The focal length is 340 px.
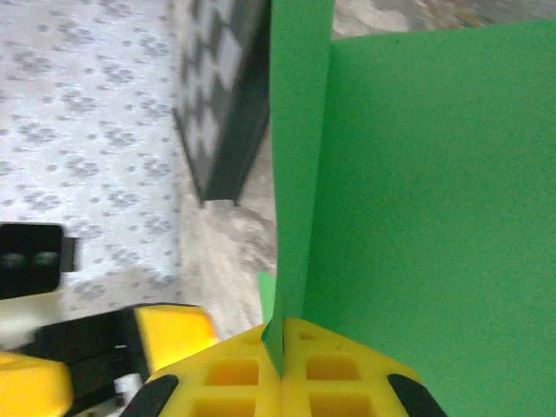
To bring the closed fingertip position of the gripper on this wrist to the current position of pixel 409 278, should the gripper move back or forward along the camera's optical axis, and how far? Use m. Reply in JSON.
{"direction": "forward", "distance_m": 0.059}

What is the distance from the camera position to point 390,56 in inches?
6.27

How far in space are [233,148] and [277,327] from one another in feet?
0.910

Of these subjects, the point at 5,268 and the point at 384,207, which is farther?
the point at 5,268

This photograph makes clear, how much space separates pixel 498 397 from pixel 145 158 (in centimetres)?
64.6

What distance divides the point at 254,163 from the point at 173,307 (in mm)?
174

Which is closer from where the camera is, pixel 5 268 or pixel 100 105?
pixel 5 268

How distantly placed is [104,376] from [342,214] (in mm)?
176

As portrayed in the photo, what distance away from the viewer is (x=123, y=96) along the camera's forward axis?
0.622m

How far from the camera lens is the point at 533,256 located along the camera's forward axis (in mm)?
124

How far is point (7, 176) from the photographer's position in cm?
55.5

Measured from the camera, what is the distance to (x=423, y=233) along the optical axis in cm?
14.9

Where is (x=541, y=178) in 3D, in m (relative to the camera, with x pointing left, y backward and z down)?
(-0.095, -0.121, -0.011)

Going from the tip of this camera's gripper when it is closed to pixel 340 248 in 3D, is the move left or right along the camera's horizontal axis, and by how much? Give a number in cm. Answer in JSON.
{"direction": "right", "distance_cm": 3.0}

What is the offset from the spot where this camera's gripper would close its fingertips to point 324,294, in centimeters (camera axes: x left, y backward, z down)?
(-2.3, -8.3, 0.9)

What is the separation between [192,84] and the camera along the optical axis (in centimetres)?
38.6

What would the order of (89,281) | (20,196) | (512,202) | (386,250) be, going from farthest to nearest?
(89,281), (20,196), (386,250), (512,202)

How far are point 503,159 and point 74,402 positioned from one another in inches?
9.81

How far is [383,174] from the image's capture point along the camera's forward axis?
0.527ft

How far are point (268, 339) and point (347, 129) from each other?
129 mm

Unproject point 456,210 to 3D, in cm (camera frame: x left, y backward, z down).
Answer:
(-7.4, -14.0, 0.1)

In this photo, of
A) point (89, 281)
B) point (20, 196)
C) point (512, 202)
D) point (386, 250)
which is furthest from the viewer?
point (89, 281)

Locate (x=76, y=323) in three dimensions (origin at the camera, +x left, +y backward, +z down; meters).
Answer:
(0.123, -0.204, 0.070)

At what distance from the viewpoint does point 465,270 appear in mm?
139

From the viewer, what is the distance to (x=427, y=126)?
14.7 cm

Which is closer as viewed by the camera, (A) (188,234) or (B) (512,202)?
(B) (512,202)

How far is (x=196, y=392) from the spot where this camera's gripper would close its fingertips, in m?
0.038
